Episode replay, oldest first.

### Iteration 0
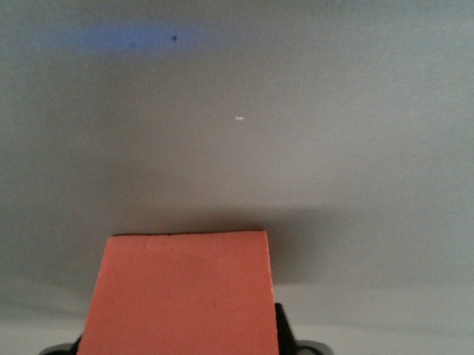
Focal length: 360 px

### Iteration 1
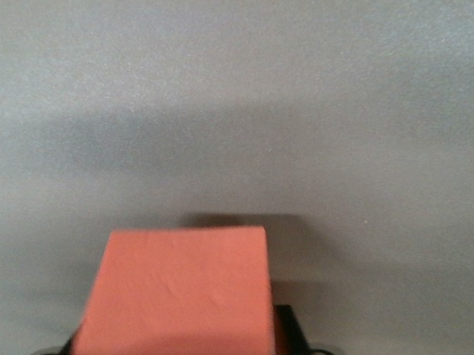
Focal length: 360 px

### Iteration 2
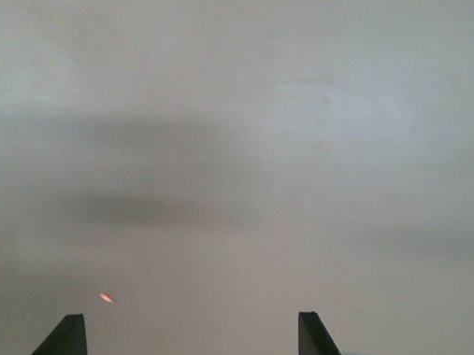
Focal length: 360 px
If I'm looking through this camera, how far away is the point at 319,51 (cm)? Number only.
39.3
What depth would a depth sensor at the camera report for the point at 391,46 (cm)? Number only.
39.3
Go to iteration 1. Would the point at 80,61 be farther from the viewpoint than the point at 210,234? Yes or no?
Yes.
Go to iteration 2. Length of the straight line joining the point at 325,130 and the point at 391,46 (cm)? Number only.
11.0
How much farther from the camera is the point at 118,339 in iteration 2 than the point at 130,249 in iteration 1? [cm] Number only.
30.7
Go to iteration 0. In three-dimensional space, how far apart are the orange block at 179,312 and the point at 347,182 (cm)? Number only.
7.5
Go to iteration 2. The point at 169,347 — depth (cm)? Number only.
44.5
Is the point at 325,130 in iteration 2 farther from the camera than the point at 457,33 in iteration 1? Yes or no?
Yes.
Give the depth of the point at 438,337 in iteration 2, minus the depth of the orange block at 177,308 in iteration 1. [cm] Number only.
32.6
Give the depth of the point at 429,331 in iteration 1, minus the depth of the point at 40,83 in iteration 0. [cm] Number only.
6.1
